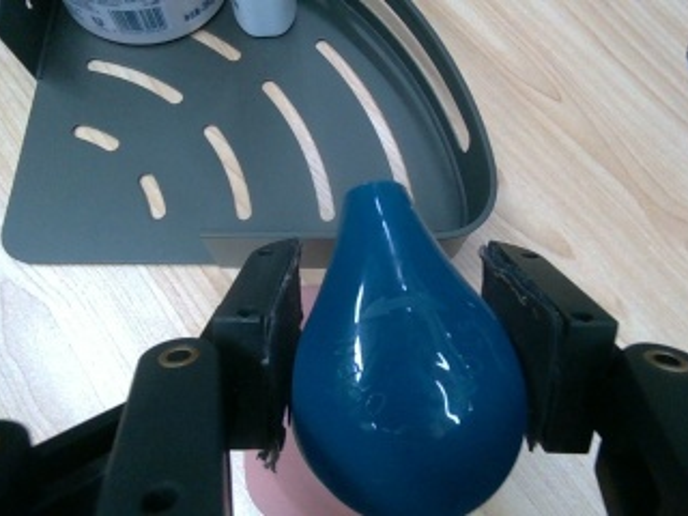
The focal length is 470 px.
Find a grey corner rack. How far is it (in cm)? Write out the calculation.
Pixel: (82, 220)
Edges: (26, 133), (484, 133)
Size in pixels = 484 − 26 = 458 px
Actual size ≈ 22.3 cm
Distance = focal length × actual size ÷ size in pixels = 470 × 22.3 ÷ 458 = 22.9 cm
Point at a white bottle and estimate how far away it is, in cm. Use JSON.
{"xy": [261, 24], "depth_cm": 25.1}
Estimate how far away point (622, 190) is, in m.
0.245
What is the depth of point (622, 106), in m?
0.262
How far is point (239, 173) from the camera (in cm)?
23.5
